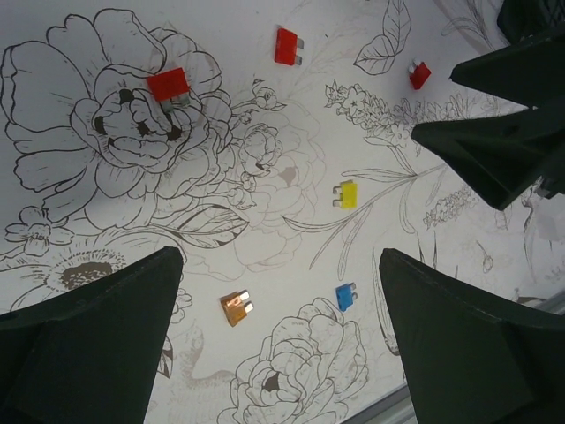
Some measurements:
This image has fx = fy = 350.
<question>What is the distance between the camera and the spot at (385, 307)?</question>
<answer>The camera is 12.1 inches from the spot at (385, 307).</answer>
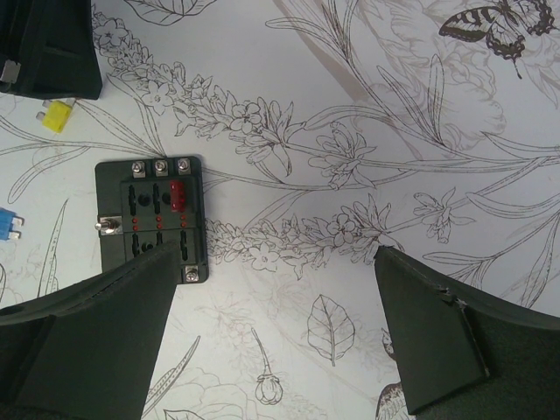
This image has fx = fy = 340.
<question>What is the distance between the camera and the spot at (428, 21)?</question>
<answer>The camera is 9.3 inches from the spot at (428, 21).</answer>
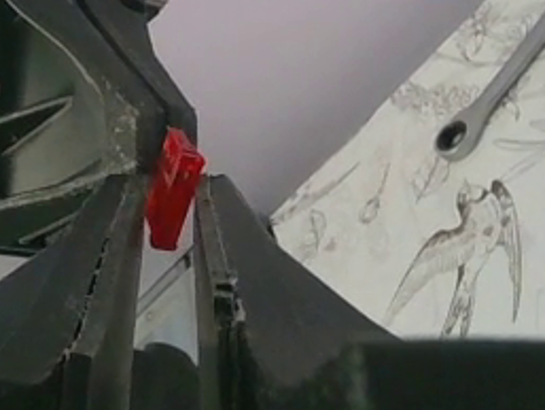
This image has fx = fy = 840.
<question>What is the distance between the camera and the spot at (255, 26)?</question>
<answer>The camera is 28.0 inches from the spot at (255, 26).</answer>
